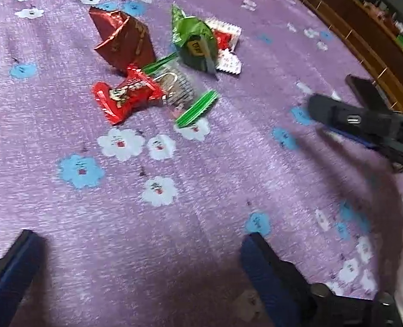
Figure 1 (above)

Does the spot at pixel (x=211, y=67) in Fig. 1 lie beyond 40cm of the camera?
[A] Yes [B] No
B
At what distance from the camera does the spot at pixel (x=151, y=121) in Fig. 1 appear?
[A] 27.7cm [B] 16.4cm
B
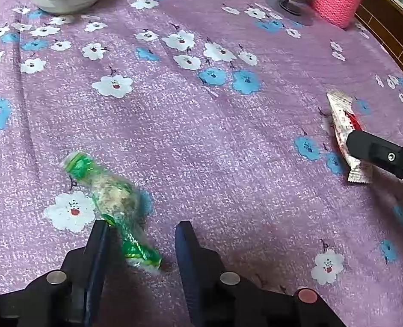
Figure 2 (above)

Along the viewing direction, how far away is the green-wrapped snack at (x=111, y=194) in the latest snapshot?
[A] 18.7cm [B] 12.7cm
B
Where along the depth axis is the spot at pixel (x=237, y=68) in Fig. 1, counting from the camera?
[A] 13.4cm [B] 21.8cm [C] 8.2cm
B
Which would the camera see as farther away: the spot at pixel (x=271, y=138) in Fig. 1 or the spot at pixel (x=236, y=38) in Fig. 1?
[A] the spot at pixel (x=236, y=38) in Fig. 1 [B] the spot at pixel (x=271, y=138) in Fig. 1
A
